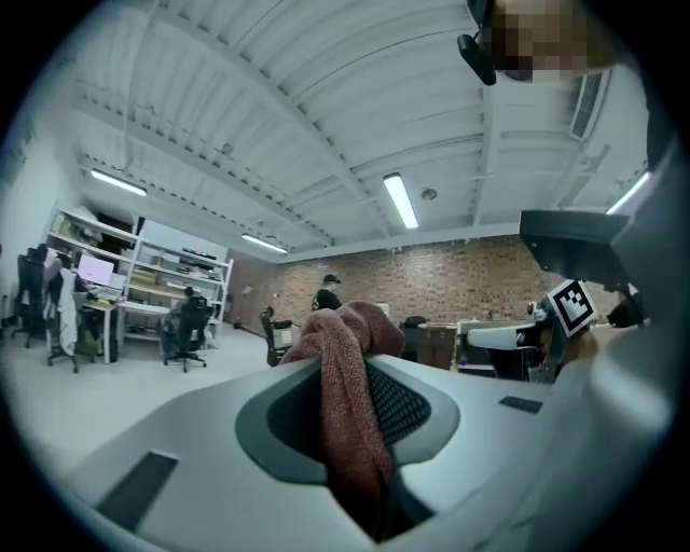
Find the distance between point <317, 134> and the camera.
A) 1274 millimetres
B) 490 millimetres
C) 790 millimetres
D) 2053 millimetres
D) 2053 millimetres
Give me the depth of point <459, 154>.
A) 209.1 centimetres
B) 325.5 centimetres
A) 209.1 centimetres
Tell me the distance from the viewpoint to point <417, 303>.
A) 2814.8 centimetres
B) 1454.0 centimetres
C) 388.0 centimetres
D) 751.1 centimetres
C) 388.0 centimetres
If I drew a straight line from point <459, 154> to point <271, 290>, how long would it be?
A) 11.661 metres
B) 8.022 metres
B) 8.022 metres
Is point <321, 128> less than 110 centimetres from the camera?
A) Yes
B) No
B) No
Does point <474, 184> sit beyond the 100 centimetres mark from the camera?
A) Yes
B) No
A) Yes
